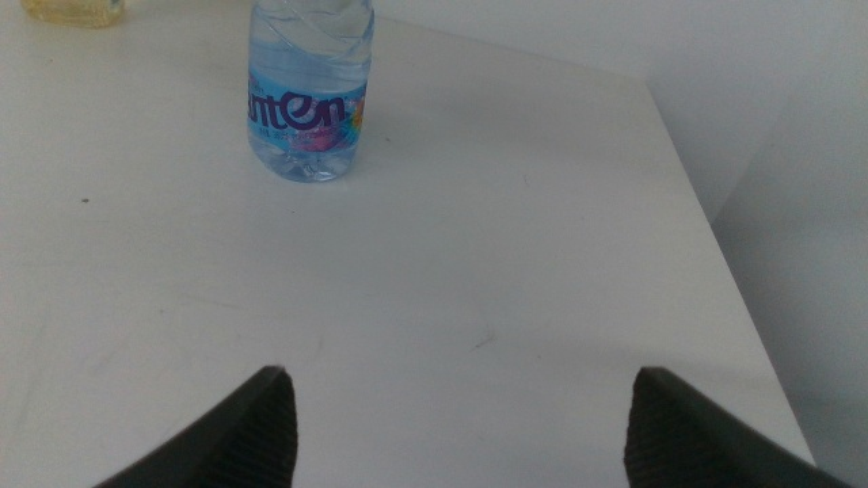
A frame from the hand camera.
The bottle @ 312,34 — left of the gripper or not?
yes
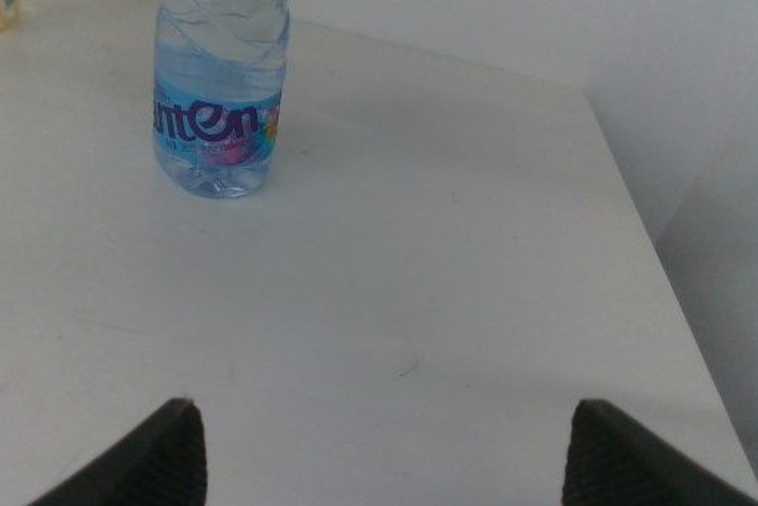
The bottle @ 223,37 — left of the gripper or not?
yes
